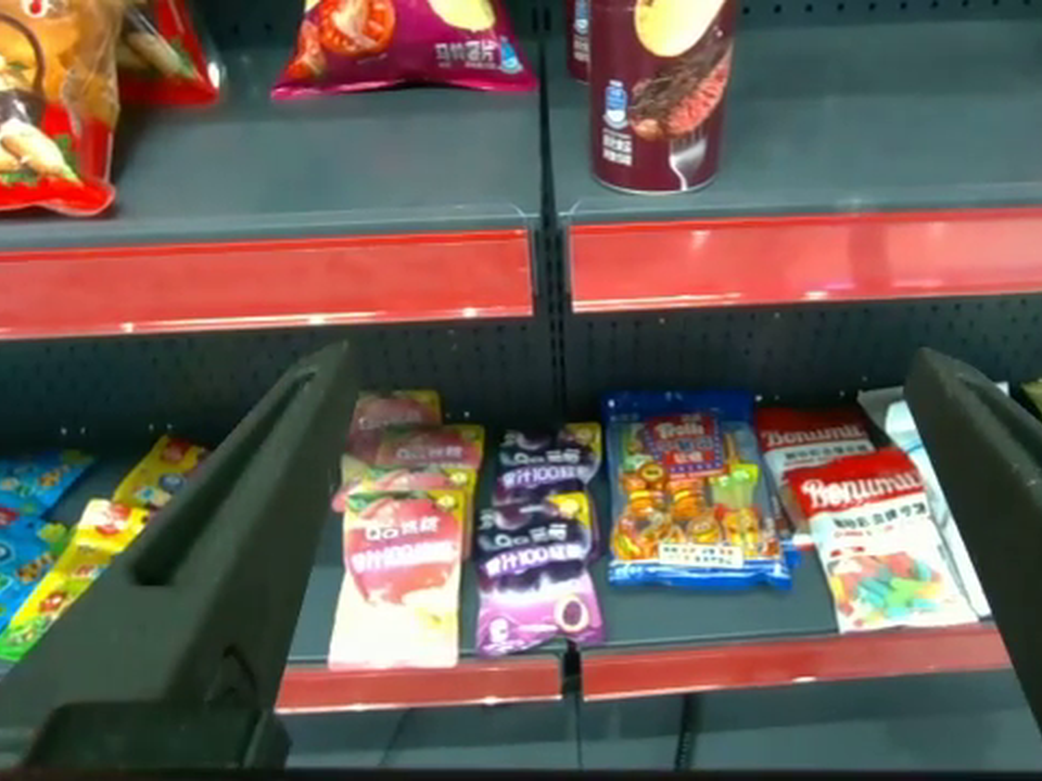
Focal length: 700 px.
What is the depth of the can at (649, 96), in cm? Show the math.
Physical size ≈ 6.2 cm
Edge pixels: (591, 96), (726, 96)
Size in the image = 726 - 591 = 135 px
Depth = focal length · physical size / size in the image = 700 · 6.2 / 135 = 32.1 cm
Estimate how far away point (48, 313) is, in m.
0.33
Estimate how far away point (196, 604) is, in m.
0.07
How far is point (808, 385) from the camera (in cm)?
81.8
